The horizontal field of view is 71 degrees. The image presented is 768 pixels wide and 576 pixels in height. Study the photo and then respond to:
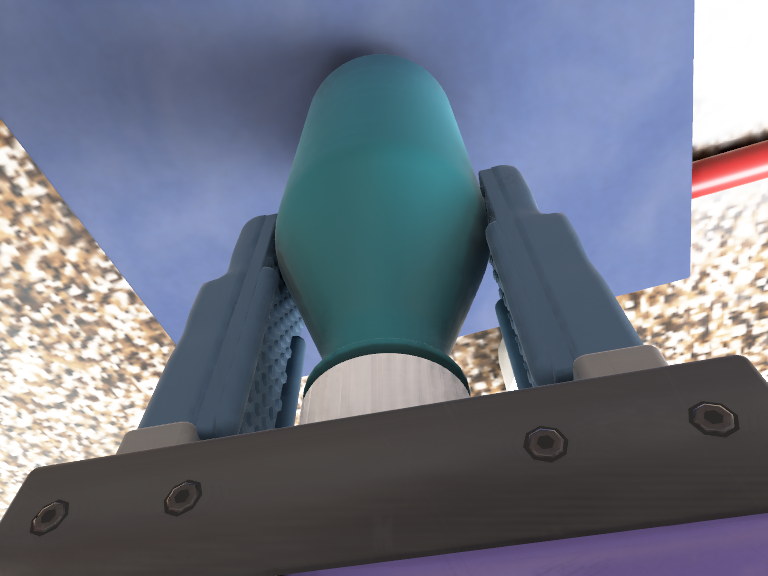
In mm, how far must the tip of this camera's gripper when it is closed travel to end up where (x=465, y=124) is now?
94

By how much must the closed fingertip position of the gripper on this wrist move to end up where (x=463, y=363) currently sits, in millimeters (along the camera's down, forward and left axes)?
(65, 202, -51)

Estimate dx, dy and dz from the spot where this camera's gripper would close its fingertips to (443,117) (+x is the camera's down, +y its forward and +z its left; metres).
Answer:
(-0.034, 0.003, -0.016)

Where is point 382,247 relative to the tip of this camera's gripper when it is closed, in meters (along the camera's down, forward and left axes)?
(0.007, -0.046, 0.001)

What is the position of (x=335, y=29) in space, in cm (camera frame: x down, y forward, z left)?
(-9.6, 20.0, 1.8)

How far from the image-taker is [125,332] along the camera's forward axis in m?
0.334

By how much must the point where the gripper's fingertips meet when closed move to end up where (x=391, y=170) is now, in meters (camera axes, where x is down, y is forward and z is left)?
(-0.011, -0.035, -0.001)

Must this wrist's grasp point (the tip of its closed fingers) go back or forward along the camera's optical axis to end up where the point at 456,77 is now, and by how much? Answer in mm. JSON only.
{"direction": "forward", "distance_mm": 59}

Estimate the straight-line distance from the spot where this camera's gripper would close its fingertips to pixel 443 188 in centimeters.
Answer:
3.6

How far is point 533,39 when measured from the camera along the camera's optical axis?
204mm

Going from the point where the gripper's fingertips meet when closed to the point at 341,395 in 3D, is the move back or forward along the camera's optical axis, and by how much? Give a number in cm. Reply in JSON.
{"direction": "back", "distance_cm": 7.2}

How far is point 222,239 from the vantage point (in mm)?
254

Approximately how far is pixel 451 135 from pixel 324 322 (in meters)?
0.071

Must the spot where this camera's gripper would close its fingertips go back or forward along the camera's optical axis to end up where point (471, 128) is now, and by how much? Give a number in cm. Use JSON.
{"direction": "forward", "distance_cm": 7.2}

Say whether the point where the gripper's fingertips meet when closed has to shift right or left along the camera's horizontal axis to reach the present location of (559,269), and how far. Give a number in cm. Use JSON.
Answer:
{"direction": "right", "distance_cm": 3.2}

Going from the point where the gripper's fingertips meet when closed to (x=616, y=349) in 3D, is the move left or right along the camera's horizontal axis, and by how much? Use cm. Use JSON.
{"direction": "right", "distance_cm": 3.4}

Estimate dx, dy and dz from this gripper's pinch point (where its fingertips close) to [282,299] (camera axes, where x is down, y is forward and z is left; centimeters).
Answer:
(1.8, -1.6, 2.7)

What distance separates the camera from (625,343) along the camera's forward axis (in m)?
0.082

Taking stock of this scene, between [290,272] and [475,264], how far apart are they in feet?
0.138

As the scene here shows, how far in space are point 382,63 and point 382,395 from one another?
13.7 cm
